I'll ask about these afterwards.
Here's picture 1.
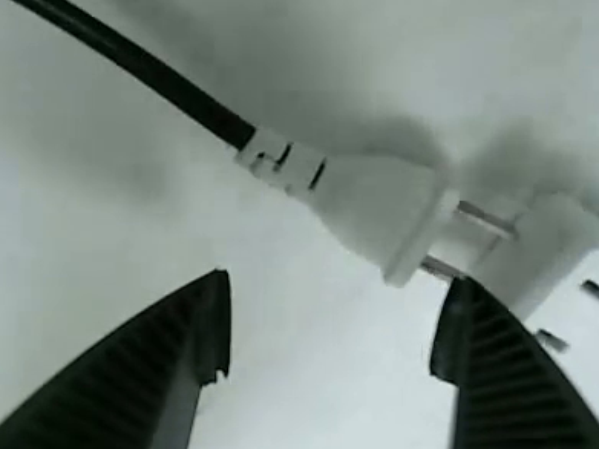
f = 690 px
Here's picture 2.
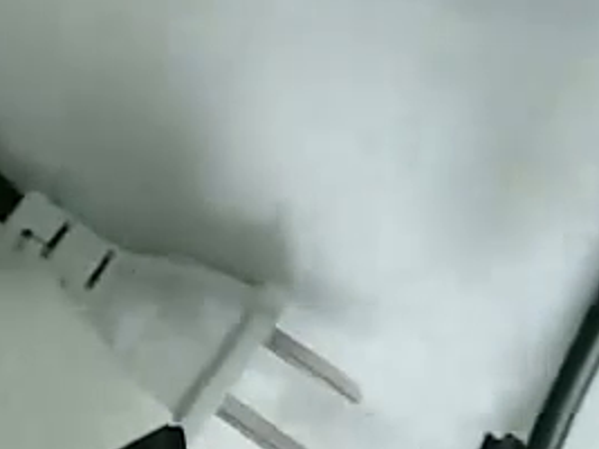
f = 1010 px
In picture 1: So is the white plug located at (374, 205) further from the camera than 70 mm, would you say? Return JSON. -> {"estimate": true}
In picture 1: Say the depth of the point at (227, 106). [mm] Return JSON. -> {"estimate_mm": 139}
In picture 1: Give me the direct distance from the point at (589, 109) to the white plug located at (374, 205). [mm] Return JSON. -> {"estimate_mm": 49}
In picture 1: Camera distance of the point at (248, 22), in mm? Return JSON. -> {"estimate_mm": 132}
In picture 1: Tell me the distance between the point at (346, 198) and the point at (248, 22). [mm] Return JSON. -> {"estimate_mm": 42}
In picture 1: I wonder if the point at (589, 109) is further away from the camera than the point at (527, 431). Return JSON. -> {"estimate": true}
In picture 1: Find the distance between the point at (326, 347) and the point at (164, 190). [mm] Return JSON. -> {"estimate_mm": 55}
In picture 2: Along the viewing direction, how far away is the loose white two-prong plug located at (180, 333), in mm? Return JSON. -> {"estimate_mm": 150}
